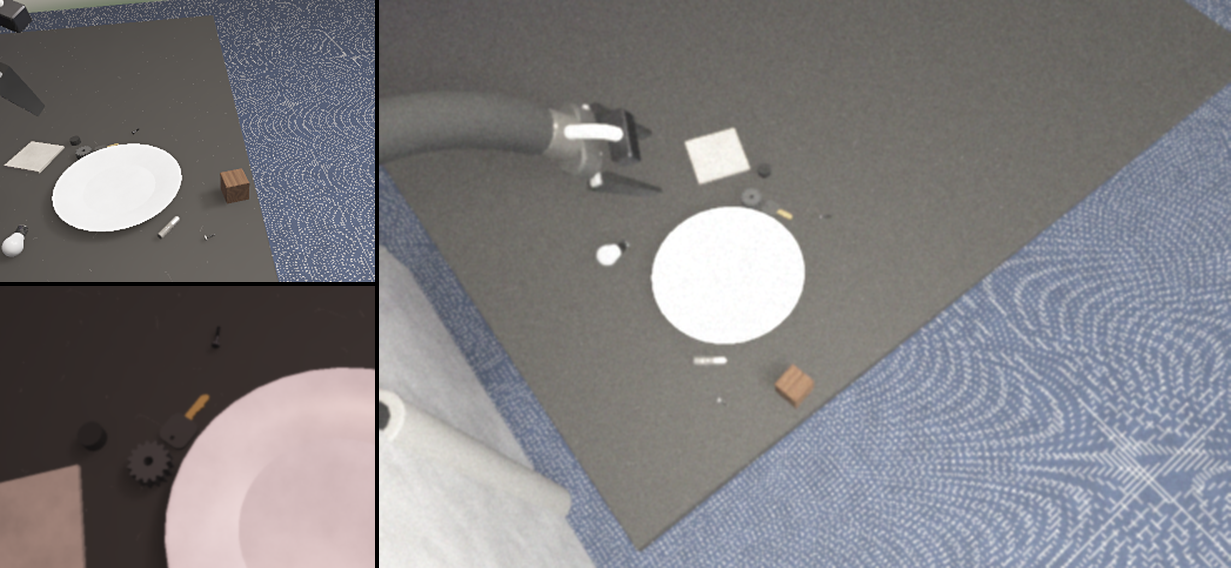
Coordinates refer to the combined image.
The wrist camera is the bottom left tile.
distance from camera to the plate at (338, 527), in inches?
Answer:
12.2in
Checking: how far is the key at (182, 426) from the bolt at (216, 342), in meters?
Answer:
0.077m
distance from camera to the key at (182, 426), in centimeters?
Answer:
37.0cm
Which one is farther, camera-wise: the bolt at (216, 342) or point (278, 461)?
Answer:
the bolt at (216, 342)
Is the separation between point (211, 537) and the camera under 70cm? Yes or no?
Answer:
yes
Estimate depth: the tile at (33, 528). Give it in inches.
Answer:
14.1in
